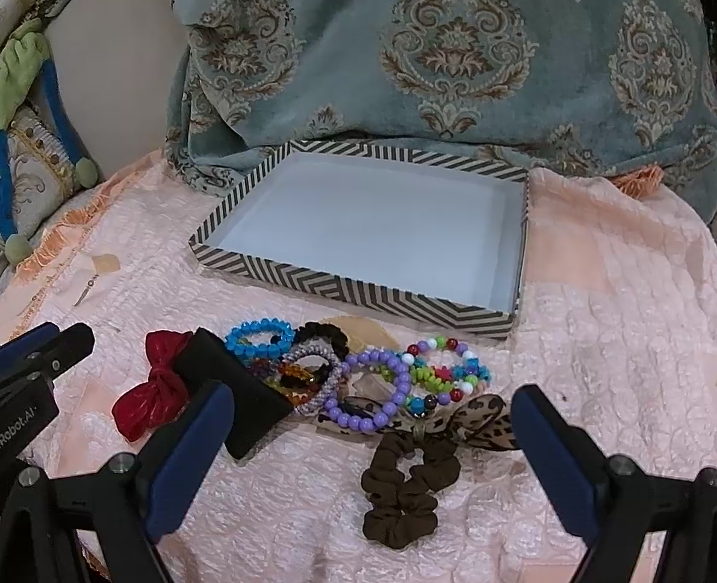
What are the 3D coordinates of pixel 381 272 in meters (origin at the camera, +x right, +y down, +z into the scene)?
(0.022, -0.018, 0.347)

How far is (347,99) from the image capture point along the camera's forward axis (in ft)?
1.478

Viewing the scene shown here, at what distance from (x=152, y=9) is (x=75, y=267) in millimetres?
485

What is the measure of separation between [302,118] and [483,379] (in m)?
0.421

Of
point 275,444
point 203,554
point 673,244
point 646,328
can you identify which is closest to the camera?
point 203,554

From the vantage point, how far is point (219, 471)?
0.733ft

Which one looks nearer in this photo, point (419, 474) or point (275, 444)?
point (419, 474)

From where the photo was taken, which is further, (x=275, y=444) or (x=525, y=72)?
(x=525, y=72)

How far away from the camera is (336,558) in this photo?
175mm

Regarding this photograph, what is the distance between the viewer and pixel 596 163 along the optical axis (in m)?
0.427

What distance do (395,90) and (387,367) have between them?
359 millimetres

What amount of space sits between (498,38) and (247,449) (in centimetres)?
52.8

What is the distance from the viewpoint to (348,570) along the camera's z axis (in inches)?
6.63

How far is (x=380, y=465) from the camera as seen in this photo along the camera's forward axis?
20.8 cm

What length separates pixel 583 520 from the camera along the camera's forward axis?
59 mm

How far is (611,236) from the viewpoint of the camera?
1.154ft

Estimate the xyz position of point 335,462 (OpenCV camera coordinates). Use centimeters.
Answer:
(-1.6, 11.2, 22.4)

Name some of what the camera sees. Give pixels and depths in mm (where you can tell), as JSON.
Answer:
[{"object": "leopard bow", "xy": [481, 417], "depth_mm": 189}, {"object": "purple bead bracelet", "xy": [369, 391]}, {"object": "black block", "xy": [238, 389]}, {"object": "striped tray", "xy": [360, 293], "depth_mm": 306}, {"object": "blue bead bracelet", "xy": [259, 339]}, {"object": "multicolour bead bracelet", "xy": [446, 372]}]
